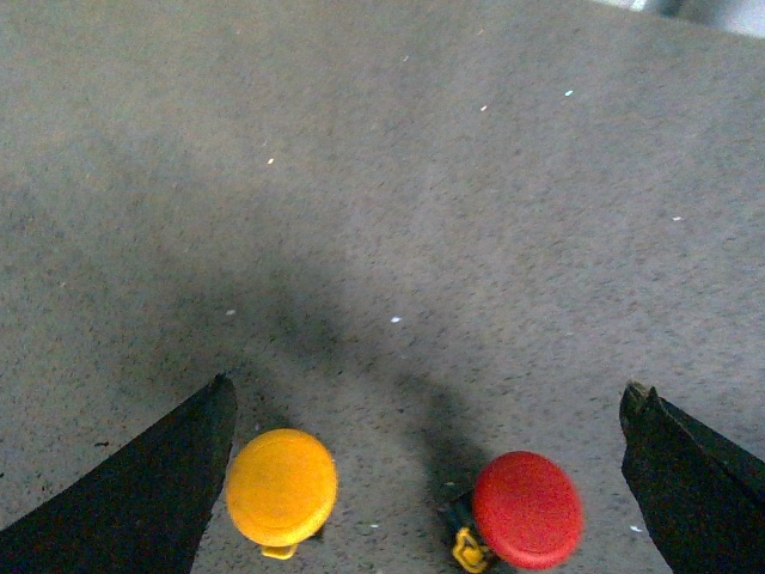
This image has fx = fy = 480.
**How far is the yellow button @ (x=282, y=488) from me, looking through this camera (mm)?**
157 mm

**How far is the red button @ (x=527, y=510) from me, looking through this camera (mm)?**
160 mm

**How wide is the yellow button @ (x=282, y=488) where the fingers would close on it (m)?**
0.039 m

